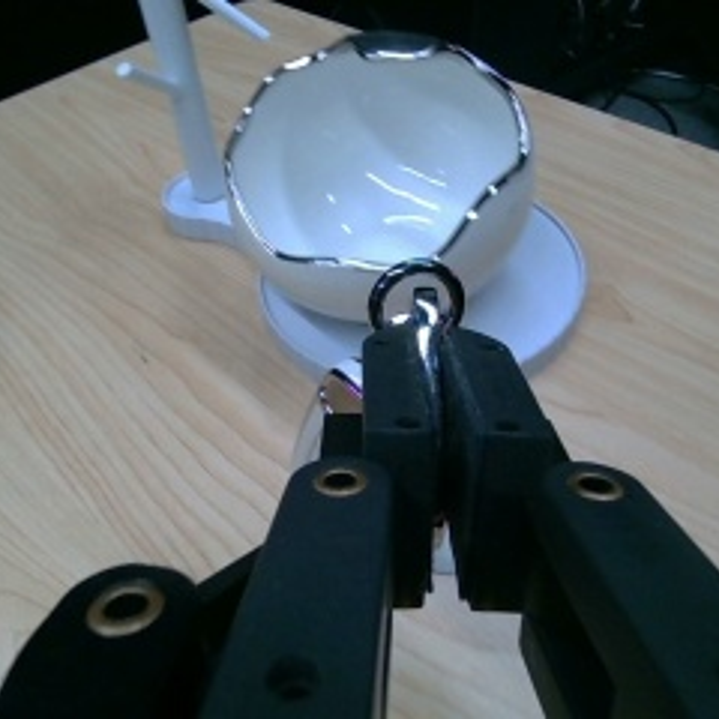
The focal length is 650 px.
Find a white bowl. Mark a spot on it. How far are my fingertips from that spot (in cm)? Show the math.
Where the fingertips would meet: at (427, 397), depth ≈ 11.2 cm
White bowl: at (378, 157), depth ≈ 33.8 cm
Ahead = object depth − fingertip depth = 33.8 − 11.2 = 22.6 cm
Right of the fingertips ≈ -0.7 cm
Down from the fingertips ≈ -11.1 cm
Distance = √(ahead² + right² + down²) = √(22.6² + (-0.7)² + (-11.1)²) = 25.2 cm
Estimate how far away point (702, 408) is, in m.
0.285
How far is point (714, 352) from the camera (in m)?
0.307
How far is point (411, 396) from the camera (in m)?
0.091
